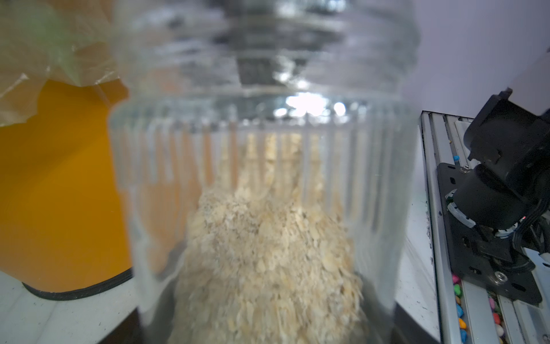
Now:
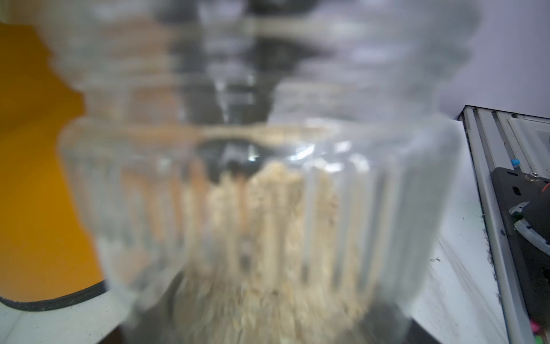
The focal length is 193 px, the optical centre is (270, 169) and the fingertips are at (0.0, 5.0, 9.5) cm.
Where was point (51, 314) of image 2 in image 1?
[82, 301]
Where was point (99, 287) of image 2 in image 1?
[122, 276]
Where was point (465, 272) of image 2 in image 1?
[410, 244]
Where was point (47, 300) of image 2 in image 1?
[79, 289]
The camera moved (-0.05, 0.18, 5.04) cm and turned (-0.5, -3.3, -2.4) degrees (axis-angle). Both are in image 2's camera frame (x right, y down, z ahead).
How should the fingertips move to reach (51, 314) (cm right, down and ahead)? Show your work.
Match in image 1: (82, 301)
Lens distortion: small
Without the rotation = (82, 301) rotated by (0.5, 3.3, 2.4) degrees = (99, 284)
Disparity in x = 99 - 51 = 48 px
Pixels from centre = 99 - 270 = -171 px
Depth = (focal length * move right - pixels from centre * move ahead) / disparity = (193 * (-0.05) - (-171) * 5.04) / 48 = (-9.65 - (-861.84)) / 48 = 852.19 / 48 = 17.8 cm
Right of the camera ~ -20.3 cm
Down from the camera ~ 12.6 cm
Offset = (right, down, depth) - fingertips = (-20.3, 12.6, 17.8) - (0.0, 5.0, 9.5) = (-20.3, 7.6, 8.3) cm
Would the fingertips close on that exact spot? no
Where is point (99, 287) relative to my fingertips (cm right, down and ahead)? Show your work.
Match in image 1: (122, 276)
Lens distortion: small
Without the rotation = (122, 276) rotated by (0.5, 3.3, 2.4) degrees = (135, 264)
Disparity in x = 135 - 99 = 36 px
Pixels from centre = 135 - 270 = -135 px
Depth = (focal length * move right - pixels from centre * move ahead) / disparity = (193 * (-0.05) - (-135) * 5.04) / 36 = (-9.65 - (-680.4)) / 36 = 670.75 / 36 = 18.6 cm
Right of the camera ~ -16.6 cm
Down from the camera ~ 10.7 cm
Offset = (right, down, depth) - fingertips = (-16.6, 10.7, 18.6) - (0.0, 5.0, 9.5) = (-16.6, 5.7, 9.1) cm
Would the fingertips close on that exact spot? no
